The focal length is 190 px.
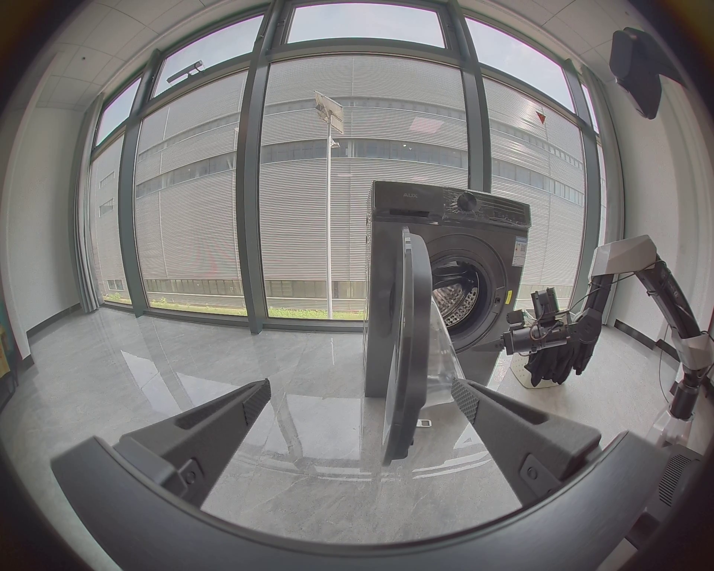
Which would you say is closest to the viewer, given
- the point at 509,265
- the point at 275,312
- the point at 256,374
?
the point at 509,265

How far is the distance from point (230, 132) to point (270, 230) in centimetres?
80.2

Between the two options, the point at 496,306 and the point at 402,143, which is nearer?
the point at 496,306

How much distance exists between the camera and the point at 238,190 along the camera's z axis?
0.977 metres

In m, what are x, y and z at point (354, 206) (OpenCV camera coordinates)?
(-0.008, -0.490, 1.157)

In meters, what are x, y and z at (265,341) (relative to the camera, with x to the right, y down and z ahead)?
(-0.591, 0.367, 1.166)

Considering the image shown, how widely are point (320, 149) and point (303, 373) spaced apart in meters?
1.311

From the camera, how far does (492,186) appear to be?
3.388 ft

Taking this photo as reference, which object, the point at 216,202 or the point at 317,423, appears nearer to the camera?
the point at 317,423

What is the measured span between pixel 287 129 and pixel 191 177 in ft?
2.693

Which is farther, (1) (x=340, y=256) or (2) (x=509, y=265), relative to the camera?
(1) (x=340, y=256)

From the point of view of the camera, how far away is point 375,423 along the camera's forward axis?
0.642m

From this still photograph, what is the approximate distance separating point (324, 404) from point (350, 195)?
1.139 metres

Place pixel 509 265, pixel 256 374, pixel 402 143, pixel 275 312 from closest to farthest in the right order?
pixel 509 265 → pixel 256 374 → pixel 402 143 → pixel 275 312

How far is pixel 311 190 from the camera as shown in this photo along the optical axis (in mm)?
1131

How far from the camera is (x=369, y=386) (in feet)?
2.399

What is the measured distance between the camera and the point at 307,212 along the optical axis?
1.172m

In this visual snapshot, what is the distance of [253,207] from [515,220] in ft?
4.487

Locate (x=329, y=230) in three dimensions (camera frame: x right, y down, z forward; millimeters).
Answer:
(-171, -348, 1199)

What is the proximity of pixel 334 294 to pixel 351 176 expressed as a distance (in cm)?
77.7

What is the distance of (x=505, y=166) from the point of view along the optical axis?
0.998 metres

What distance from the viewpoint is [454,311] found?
699 millimetres

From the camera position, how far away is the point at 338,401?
0.747m
